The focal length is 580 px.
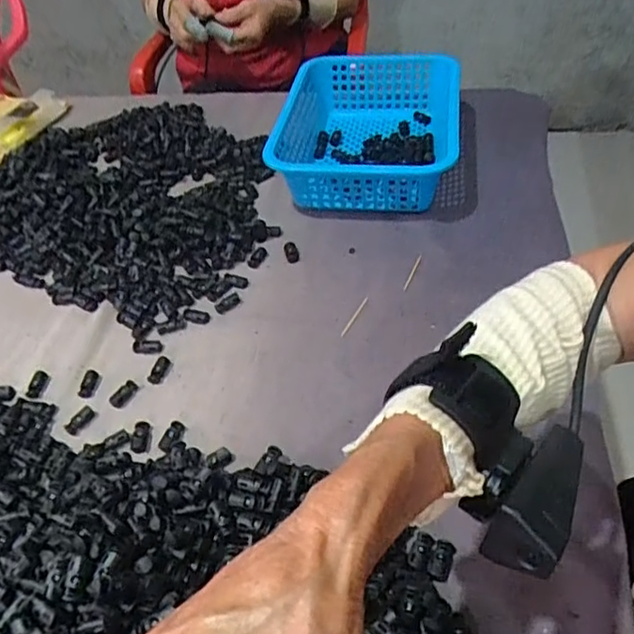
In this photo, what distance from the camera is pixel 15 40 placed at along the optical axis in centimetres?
129.3

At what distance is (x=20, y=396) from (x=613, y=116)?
172.5cm

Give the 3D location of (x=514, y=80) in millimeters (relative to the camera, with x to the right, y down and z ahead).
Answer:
(642, -769, 1888)

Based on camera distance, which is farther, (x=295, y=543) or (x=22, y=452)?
(x=22, y=452)

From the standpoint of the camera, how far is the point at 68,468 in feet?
1.588

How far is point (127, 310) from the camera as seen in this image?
0.619 m

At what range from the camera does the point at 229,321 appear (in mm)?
603

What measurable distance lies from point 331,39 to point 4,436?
2.948 feet

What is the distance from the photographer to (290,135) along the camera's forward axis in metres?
0.765

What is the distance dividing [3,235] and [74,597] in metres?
0.509

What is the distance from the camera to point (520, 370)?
0.888 feet

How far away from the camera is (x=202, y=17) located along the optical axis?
93.5 cm

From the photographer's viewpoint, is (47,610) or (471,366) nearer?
(471,366)

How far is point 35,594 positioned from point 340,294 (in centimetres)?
37.4

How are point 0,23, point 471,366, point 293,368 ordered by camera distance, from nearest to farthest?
point 471,366 → point 293,368 → point 0,23

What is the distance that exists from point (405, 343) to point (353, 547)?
0.382m

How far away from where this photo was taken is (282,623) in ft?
0.559

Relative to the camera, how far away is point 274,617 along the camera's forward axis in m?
0.172

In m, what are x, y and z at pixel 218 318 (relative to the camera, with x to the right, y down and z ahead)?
(-0.102, 0.002, 0.606)

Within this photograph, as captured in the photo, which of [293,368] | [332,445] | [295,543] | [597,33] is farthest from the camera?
[597,33]

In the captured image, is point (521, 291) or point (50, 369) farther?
point (50, 369)

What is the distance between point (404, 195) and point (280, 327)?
225 mm

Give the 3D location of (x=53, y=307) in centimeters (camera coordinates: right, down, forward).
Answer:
(-28.8, -1.0, 64.3)
